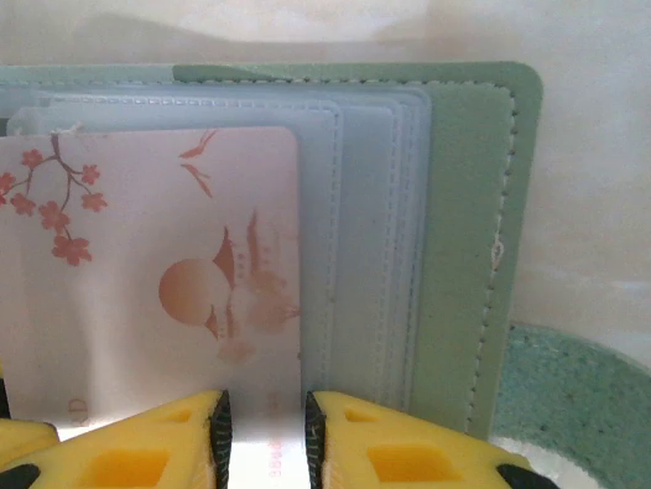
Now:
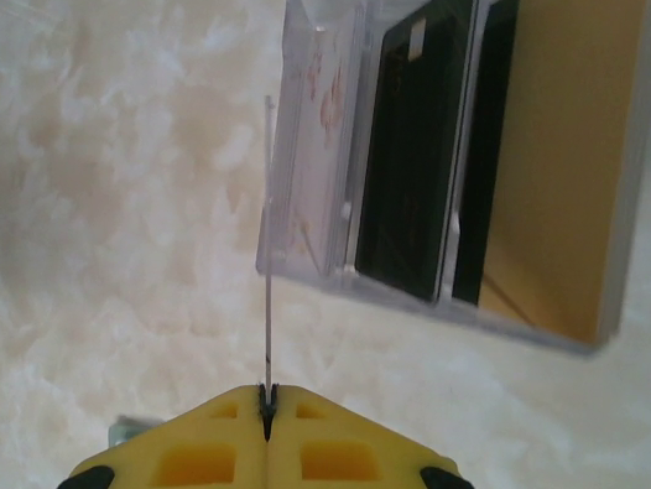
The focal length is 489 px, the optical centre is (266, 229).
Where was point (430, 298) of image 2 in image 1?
moved
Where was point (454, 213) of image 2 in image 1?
moved
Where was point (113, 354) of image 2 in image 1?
out of view
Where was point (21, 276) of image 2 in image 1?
out of view
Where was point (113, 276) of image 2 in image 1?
out of view
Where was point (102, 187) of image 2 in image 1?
out of view
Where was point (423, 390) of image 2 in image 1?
out of view
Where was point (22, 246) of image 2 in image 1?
out of view
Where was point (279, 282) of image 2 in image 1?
out of view
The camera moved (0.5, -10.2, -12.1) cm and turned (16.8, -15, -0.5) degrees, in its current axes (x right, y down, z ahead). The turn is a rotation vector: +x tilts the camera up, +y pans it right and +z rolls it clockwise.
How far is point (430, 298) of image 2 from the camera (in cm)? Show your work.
Same point in image 1: it moved, so can't triangulate
Estimated depth ≈ 12.4 cm
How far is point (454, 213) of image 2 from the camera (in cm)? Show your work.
Same point in image 1: it moved, so can't triangulate
Estimated depth ≈ 12.4 cm
